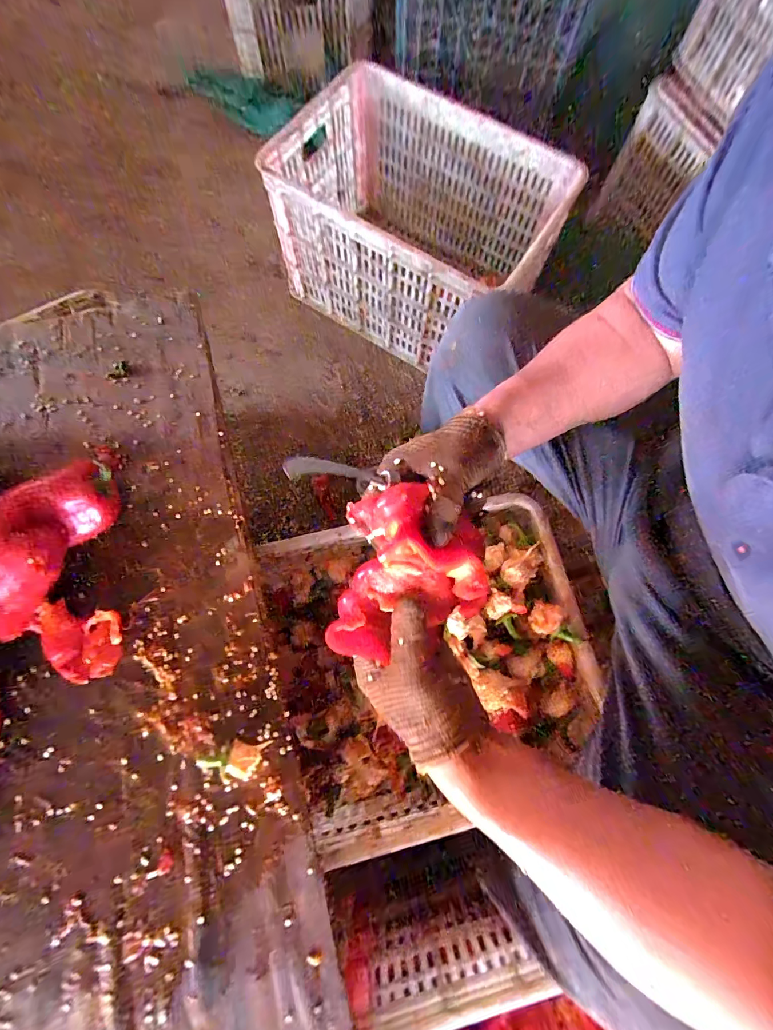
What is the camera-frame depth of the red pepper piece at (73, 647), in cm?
41.8
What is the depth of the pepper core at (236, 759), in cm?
39.3
